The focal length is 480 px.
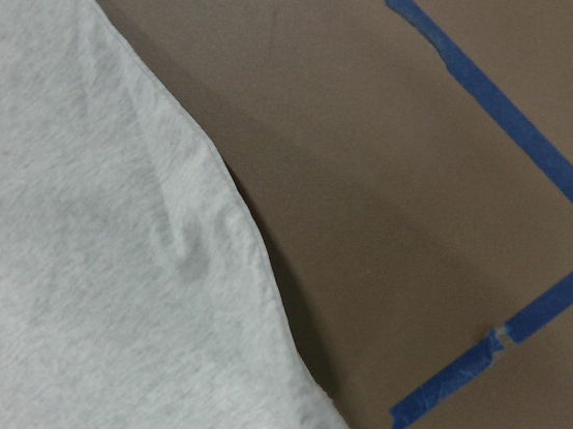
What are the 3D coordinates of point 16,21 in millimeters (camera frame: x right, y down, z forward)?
(-143, -102, 248)

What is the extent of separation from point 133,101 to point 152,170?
0.036 metres

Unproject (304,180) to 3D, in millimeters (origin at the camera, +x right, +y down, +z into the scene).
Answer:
(8, -16, 219)

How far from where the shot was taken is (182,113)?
0.229 m

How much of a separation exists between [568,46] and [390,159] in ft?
0.284

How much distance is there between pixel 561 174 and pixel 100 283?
0.700ft

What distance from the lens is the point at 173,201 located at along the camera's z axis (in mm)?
226

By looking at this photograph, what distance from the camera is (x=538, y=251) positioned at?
0.201 metres

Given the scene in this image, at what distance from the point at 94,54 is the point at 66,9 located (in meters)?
0.029

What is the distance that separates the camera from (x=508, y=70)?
0.206 meters

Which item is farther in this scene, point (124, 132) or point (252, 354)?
point (124, 132)

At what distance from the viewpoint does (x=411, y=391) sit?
0.678 feet

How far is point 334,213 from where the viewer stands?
0.710ft

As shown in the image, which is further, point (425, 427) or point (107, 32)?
point (107, 32)

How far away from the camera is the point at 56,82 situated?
0.242 m

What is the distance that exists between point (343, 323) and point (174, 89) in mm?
137

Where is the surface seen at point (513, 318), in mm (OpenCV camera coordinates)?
(94, 43, 201)

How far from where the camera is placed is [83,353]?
233mm

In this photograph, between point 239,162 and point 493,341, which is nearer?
point 493,341

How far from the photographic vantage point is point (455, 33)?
211 millimetres

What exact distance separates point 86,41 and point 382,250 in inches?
7.04
